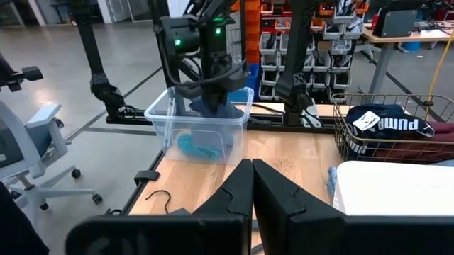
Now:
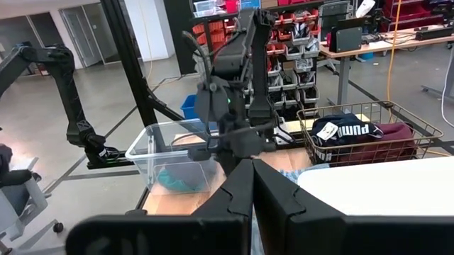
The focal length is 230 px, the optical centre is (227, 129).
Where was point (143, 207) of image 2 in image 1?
[156, 170]
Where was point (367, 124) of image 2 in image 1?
[416, 119]
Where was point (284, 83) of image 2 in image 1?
[316, 64]
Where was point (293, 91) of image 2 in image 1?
[323, 73]
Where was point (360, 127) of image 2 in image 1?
[407, 121]
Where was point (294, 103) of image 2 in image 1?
[322, 87]
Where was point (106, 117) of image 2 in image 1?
[130, 75]
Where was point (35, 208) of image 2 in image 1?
[56, 152]
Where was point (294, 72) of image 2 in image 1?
[329, 54]
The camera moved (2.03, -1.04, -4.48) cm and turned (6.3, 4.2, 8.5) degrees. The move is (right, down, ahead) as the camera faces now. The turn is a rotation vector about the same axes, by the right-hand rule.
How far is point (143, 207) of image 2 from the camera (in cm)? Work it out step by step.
In image 1: (156, 170)
Lens distortion: small
Without the rotation = (156, 170) rotated by (-6.3, -4.2, -8.5) degrees = (144, 210)
Parallax in y = 210 - 207 = 3 px, too small to triangulate
Depth by eye: about 61.3 cm
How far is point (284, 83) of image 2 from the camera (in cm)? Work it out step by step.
In image 1: (316, 64)
Lens distortion: small
Without the rotation = (316, 64) rotated by (-6.3, -4.2, -8.5) degrees = (287, 81)
Parallax in x = 287 - 284 = 3 px, too small to triangulate
Depth by eye: about 232.7 cm
